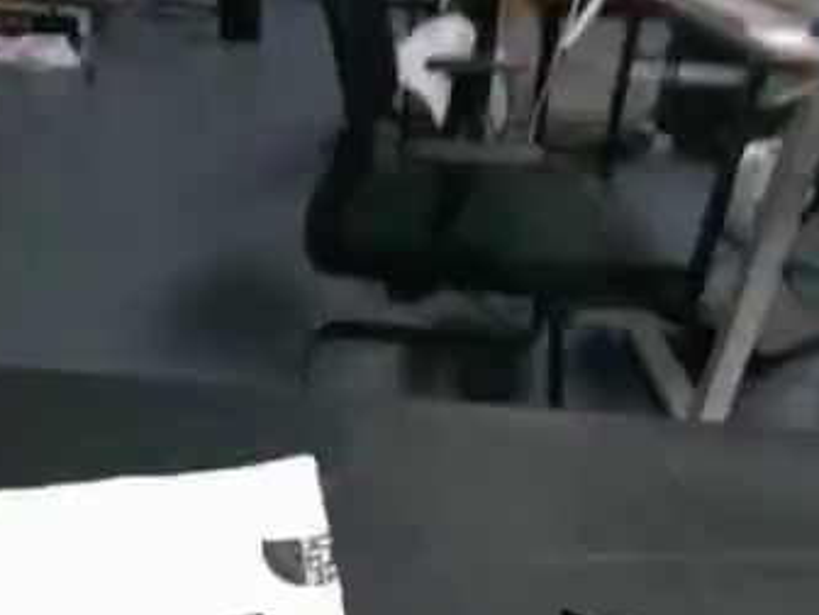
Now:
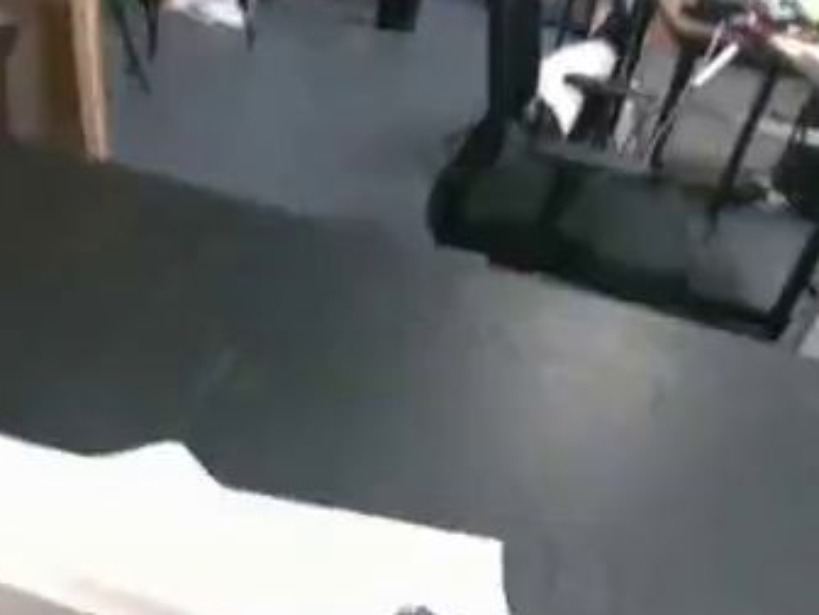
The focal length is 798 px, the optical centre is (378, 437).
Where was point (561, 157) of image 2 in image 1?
[440, 159]
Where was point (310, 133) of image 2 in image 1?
[171, 168]
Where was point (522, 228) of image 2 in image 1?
[415, 244]
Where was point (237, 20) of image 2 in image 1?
[72, 61]
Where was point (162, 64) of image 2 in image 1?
out of view
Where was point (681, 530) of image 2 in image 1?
out of view
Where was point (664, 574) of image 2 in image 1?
out of view
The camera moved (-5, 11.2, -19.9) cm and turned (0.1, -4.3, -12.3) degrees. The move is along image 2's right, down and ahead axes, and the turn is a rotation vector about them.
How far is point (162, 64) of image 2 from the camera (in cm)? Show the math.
In image 1: out of view, so can't triangulate
Depth ≈ 364.6 cm
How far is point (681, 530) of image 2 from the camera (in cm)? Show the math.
In image 1: out of view, so can't triangulate
Depth ≈ 39.1 cm
